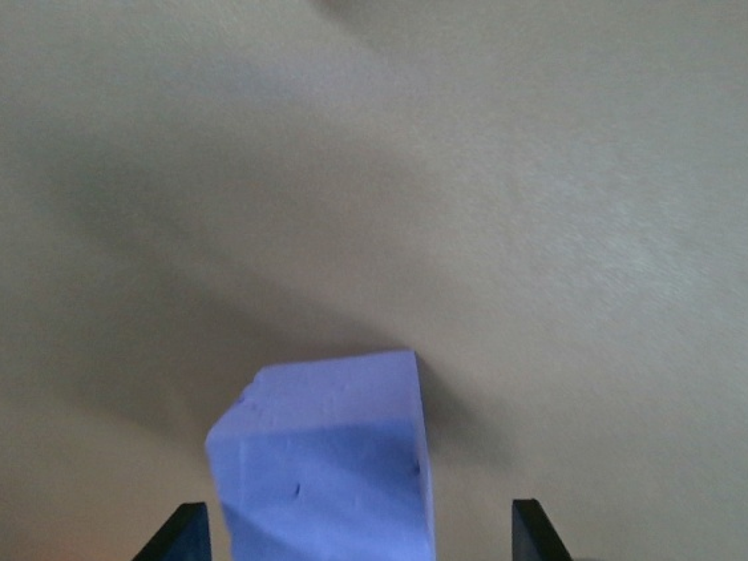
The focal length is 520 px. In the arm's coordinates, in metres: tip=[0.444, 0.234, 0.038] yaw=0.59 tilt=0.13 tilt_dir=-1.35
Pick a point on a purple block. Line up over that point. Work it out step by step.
Purple block: pixel (328, 485)
Going straight down, the gripper lands at: (362, 508)
Error right in the picture ≈ -0.007 m
Error up in the picture ≈ 0.022 m
Picture right, in the arm's axes = (cos(yaw), sin(yaw)) = (cos(0.59), sin(0.59)) = (0.831, 0.556)
Picture up, in the arm's axes = (-sin(yaw), cos(yaw)) = (-0.556, 0.831)
Move = error right · picture right + error up · picture up = -0.007 · (0.831, 0.556) + 0.022 · (-0.556, 0.831) = (-0.018, 0.014) m
New position = tip + move = (0.444, 0.234) + (-0.018, 0.014) = (0.426, 0.248) m
Distance to move = √((-0.018)² + 0.014²) = 0.023 m
Lined up already (within 0.02 m)? 0.023 ≥ 0.02, so no
